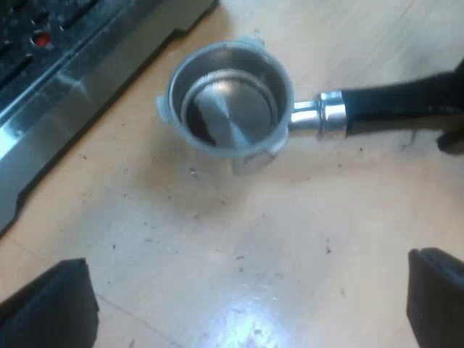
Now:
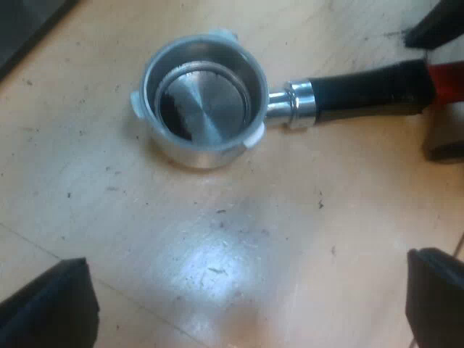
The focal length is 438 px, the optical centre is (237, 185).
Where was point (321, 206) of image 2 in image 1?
[329, 251]
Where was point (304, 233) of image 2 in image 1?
[315, 276]
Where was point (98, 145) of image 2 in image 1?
[138, 204]
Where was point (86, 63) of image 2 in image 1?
[130, 139]
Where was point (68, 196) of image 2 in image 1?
[113, 247]
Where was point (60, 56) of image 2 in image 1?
[109, 135]
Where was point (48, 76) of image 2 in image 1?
[99, 151]
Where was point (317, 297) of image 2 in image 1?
[329, 334]
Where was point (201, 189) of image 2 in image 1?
[223, 239]
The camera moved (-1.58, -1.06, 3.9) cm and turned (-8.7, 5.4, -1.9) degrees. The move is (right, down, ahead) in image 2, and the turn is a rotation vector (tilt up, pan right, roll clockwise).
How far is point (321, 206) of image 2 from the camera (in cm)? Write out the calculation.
In image 1: (329, 251)
Lens distortion: small
With the camera's turn undone = (329, 251) rotated by (8.7, -5.4, 1.9) degrees = (285, 186)
Shift in x = 285 − 321 = -36 px
Pixels from centre = 285 − 237 = 48 px
Depth = (focal length × move right − pixels from centre × move ahead) ÷ shift = (438 × (-1.58) − 48 × 3.9) ÷ (-36) = (-692.04 − 187.2) ÷ (-36) = -879.24 ÷ (-36) = 24.4 cm
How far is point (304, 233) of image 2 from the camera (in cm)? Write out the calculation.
In image 1: (315, 276)
Lens distortion: small
With the camera's turn undone = (315, 276) rotated by (8.7, -5.4, 1.9) degrees = (270, 209)
Shift in x = 270 − 304 = -34 px
Pixels from centre = 270 − 237 = 33 px
Depth = (focal length × move right − pixels from centre × move ahead) ÷ shift = (438 × (-1.58) − 33 × 3.9) ÷ (-34) = (-692.04 − 128.7) ÷ (-34) = -820.74 ÷ (-34) = 24.1 cm
